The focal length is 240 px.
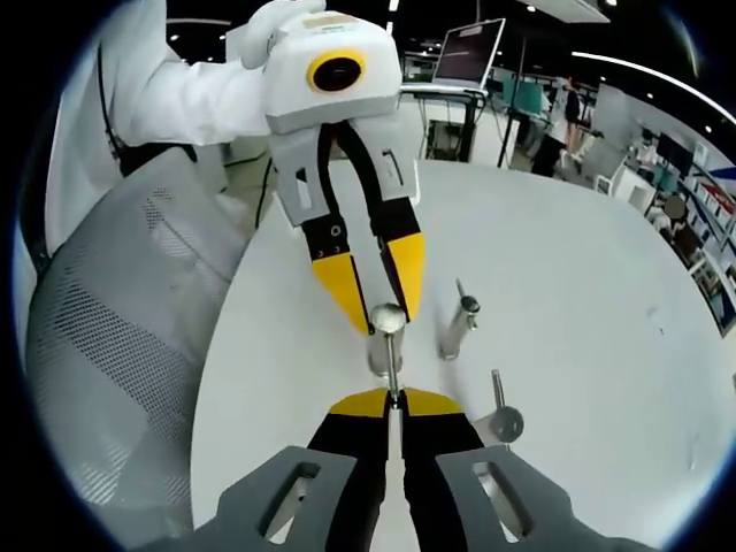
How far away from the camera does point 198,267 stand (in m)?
0.211

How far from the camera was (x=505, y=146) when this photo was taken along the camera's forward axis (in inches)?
56.02

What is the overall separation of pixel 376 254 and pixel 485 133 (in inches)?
78.14

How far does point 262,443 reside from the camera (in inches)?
5.11

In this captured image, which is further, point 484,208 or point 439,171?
point 439,171

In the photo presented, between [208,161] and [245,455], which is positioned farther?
[208,161]

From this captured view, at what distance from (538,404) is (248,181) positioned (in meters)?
3.075

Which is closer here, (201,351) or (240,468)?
(240,468)

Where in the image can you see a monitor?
(469,52)

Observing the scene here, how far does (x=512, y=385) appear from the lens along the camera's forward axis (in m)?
0.163

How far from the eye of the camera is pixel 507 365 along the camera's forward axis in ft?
0.576

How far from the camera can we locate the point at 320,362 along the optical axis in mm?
178

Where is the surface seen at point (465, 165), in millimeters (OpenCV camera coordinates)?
(188, -265, 486)

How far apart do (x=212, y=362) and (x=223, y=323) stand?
0.042 m

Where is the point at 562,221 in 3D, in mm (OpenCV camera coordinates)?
(330, -111, 347)

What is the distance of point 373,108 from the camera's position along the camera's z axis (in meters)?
0.114

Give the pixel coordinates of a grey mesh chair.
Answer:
(116,344)

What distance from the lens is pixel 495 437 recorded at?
0.285ft

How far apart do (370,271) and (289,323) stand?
0.313 ft
